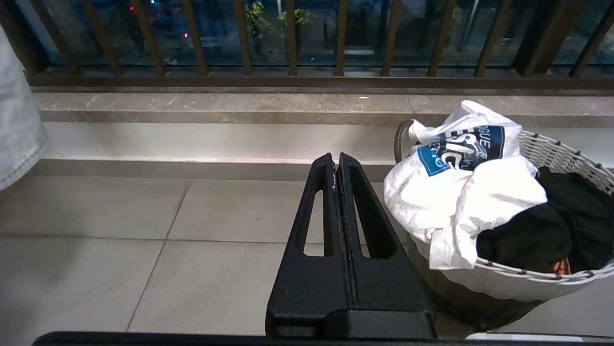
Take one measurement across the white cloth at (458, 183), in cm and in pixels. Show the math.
True size: about 25.6 cm
Edge pixels: (401, 225), (518, 140)
Apparent size = sqrt((518 - 401)^2 + (225 - 140)^2) = 145 px
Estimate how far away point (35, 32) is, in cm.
87.5
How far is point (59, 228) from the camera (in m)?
0.91
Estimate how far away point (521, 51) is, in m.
0.85
